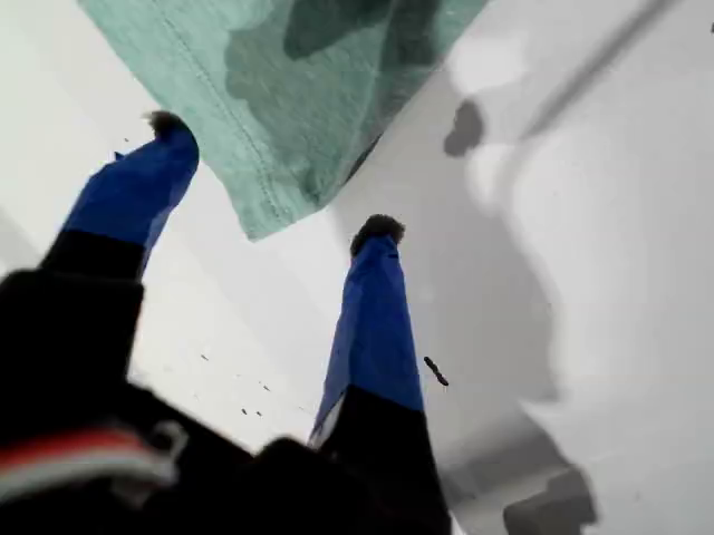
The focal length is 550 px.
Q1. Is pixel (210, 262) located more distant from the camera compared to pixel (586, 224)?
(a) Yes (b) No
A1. a

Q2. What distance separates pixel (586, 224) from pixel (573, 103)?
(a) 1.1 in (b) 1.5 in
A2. b

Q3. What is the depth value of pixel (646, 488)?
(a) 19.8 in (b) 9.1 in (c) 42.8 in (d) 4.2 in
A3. b

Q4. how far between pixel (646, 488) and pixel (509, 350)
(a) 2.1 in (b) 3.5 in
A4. b

